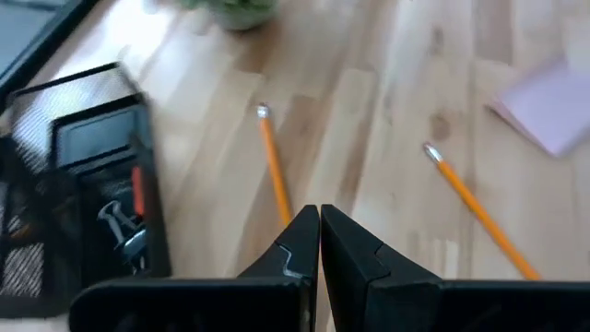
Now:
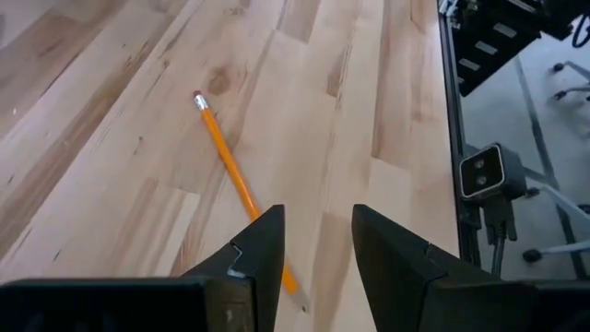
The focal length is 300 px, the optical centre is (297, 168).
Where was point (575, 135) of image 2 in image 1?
out of view
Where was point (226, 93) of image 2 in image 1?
[450, 137]
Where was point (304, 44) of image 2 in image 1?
[510, 66]
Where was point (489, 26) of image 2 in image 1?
out of view
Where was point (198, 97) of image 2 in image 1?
[430, 148]
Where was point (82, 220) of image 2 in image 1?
hidden
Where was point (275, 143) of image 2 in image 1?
[513, 182]
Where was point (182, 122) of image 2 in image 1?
[422, 174]
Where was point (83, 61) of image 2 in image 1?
[329, 132]
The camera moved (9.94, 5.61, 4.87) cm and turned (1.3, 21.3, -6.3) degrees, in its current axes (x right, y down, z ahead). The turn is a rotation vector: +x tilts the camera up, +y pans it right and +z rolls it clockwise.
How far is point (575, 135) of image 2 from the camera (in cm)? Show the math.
Match in image 1: out of view, so can't triangulate
Depth ≈ 203.4 cm
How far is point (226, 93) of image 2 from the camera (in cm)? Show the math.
Match in image 1: (450, 137)
Lens distortion: small
Without the rotation = (450, 137) rotated by (-1.3, -21.3, 6.3) degrees = (329, 156)
Shift in x = 329 - 226 = 103 px
Pixels from centre = 329 - 297 = 32 px
Depth = (focal length * move right - pixels from centre * move ahead) / shift = (300 * 9.94 - 32 * 4.87) / 103 = (2982 - 155.84) / 103 = 2826.16 / 103 = 27.4 cm
